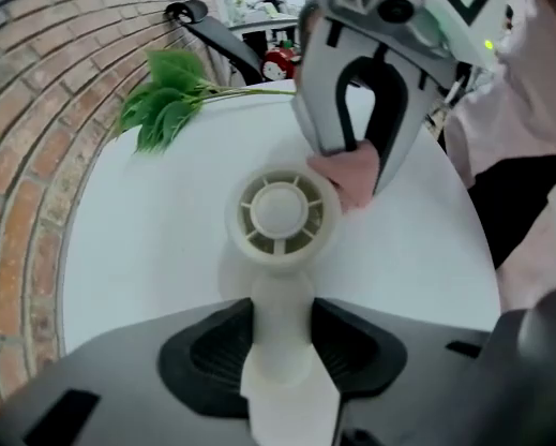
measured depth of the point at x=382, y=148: 9.2 cm
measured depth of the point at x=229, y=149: 17.0 cm
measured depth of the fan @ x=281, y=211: 9.6 cm
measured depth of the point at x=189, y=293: 11.9 cm
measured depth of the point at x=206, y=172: 16.2 cm
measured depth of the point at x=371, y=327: 5.5 cm
